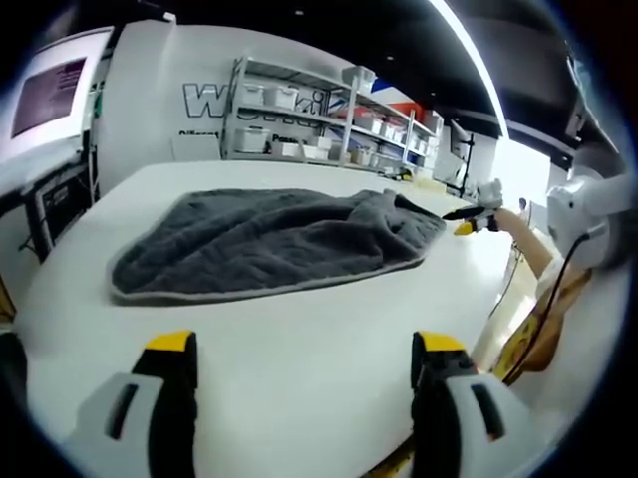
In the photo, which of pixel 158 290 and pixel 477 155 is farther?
pixel 477 155

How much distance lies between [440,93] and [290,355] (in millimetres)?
5576

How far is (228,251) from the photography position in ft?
0.69

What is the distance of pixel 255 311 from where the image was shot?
0.16 m

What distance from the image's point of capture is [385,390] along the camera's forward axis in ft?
0.35

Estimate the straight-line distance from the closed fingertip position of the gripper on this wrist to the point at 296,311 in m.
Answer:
0.05

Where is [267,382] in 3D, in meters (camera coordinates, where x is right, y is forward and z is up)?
(-0.029, 0.105, -0.090)

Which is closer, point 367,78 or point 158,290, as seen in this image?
point 158,290

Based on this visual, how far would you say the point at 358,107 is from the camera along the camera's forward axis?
3.15 metres

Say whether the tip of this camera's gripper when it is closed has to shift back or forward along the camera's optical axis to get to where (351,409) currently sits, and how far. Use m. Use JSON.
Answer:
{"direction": "back", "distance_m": 0.030}

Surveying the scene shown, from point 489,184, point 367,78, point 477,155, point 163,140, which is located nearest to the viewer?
point 489,184

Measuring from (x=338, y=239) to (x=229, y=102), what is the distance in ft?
8.76

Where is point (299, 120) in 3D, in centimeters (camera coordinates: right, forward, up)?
(-20.8, 262.9, 165.4)

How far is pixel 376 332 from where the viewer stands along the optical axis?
0.16m

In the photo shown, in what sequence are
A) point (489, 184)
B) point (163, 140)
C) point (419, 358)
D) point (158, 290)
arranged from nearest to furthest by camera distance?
point (419, 358)
point (158, 290)
point (489, 184)
point (163, 140)

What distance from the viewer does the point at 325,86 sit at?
2.44 m

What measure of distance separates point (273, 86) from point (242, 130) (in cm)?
79.5

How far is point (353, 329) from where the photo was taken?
160mm

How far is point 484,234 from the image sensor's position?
0.55 metres

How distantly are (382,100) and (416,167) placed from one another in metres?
1.77

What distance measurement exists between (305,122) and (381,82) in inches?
87.23

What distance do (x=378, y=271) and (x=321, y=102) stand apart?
3.34m

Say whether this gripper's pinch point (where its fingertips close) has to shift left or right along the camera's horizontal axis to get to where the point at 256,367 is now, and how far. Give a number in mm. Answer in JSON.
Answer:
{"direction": "left", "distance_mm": 35}

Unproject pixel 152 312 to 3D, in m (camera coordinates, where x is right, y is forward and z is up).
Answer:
(-0.135, 0.127, -0.062)

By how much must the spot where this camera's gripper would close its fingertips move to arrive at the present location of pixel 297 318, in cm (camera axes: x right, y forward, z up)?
(-1.1, 3.9, -1.6)

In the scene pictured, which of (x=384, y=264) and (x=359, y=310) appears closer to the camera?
(x=359, y=310)

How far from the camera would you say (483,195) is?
393mm
